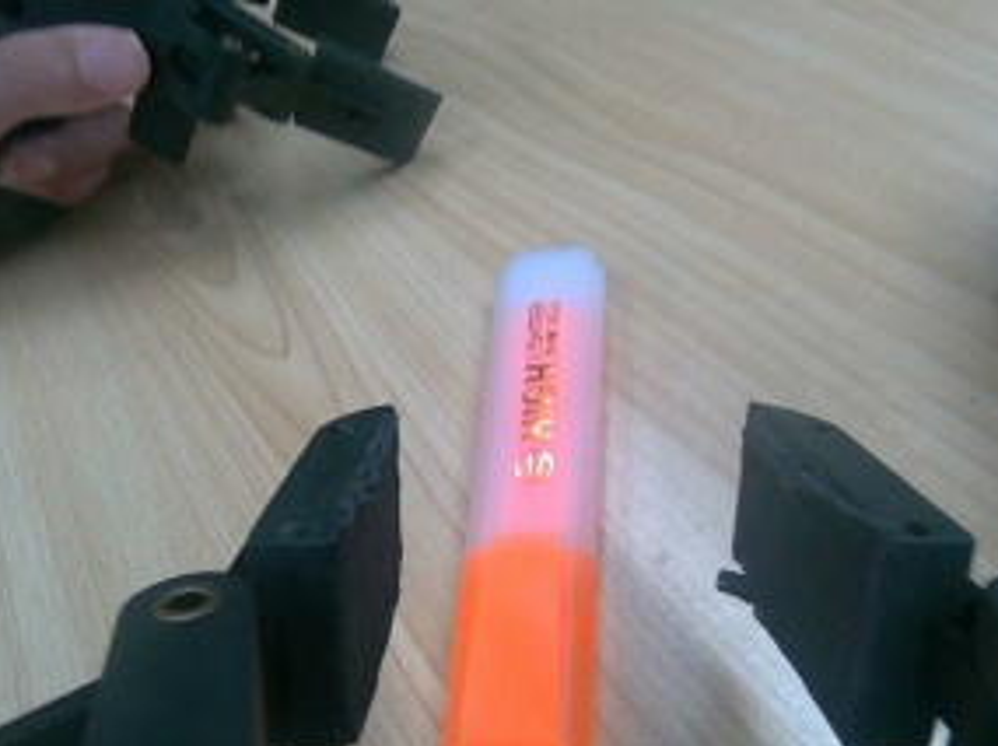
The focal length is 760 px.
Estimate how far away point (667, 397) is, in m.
0.166
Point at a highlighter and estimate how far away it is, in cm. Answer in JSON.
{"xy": [520, 695], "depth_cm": 12.3}
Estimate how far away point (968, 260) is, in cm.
17.3
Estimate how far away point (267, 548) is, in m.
0.071
